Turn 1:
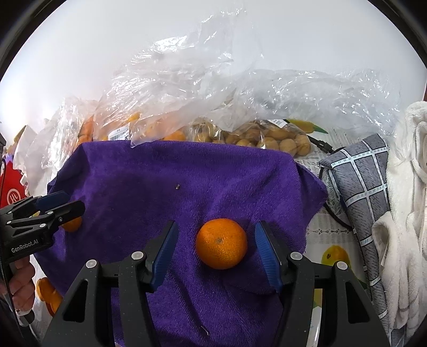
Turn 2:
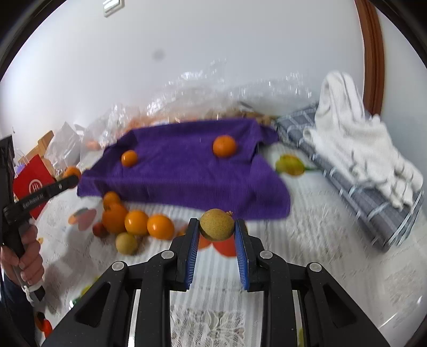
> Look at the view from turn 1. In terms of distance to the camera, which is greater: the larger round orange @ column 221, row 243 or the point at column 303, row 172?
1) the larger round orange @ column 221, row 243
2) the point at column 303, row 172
2
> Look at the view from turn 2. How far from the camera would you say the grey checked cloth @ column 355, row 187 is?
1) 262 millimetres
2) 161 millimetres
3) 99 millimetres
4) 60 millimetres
2
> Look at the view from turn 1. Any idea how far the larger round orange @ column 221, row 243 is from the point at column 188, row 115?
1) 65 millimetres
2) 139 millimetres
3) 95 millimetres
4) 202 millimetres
2
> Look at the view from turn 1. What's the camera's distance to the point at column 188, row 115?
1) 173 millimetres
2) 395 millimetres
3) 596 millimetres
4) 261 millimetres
1
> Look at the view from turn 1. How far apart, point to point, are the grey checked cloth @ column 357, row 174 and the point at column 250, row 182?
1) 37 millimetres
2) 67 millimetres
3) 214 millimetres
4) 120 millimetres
4
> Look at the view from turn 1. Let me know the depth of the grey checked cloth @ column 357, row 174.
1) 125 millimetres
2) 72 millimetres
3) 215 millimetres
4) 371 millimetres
1
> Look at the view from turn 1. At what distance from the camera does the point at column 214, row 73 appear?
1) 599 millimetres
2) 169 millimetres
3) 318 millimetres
2
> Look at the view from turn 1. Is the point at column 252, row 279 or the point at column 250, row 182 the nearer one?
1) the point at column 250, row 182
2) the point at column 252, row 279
2
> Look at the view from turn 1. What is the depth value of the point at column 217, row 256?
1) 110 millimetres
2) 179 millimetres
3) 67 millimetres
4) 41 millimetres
1
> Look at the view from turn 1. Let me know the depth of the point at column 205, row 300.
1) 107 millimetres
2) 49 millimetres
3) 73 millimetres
1
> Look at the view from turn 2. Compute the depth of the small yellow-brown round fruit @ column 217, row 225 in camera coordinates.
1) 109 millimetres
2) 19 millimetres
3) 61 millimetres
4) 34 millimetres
1
